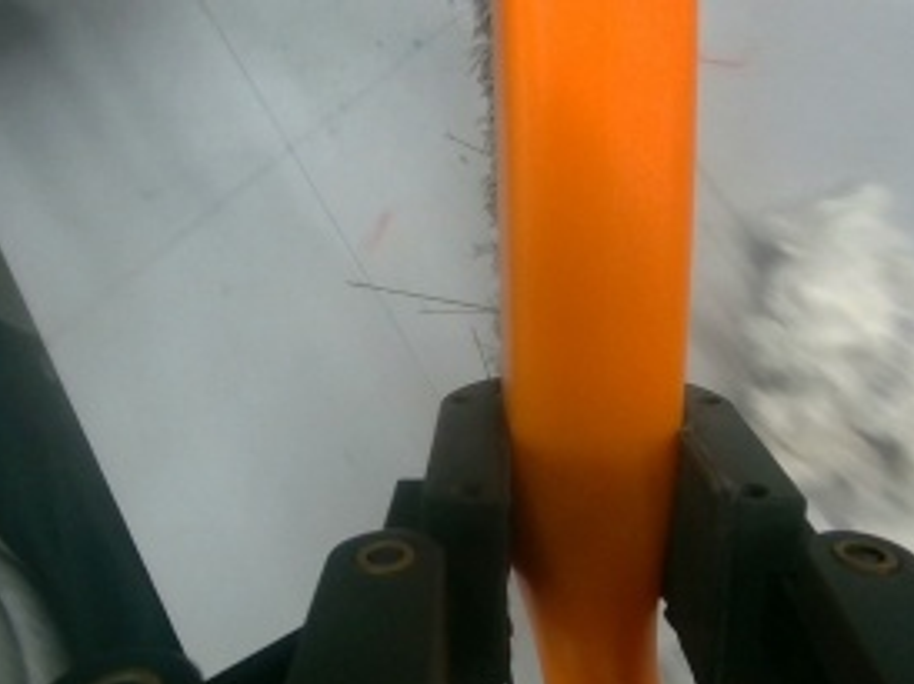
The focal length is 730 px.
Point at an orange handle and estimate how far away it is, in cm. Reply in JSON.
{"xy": [592, 58], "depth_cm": 7.9}
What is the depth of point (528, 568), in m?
0.095
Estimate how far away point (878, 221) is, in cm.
17.4
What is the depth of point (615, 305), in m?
0.084
